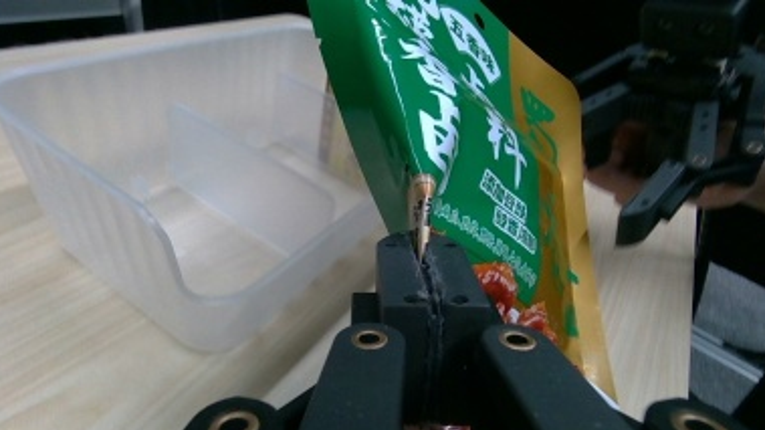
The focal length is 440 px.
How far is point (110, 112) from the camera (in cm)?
24.4
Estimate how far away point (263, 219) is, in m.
0.27
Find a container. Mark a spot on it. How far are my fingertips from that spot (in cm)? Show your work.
Where the fingertips would meet: at (414, 271), depth ≈ 11.4 cm
Container: at (202, 206), depth ≈ 29.2 cm
Forward = object depth − fingertip depth = 29.2 − 11.4 = 17.8 cm
Right of the fingertips ≈ -12.6 cm
Down from the fingertips ≈ -3.1 cm
Distance = √(forward² + right² + down²) = √(17.8² + (-12.6)² + (-3.1)²) = 22.0 cm
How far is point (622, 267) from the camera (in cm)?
35.6
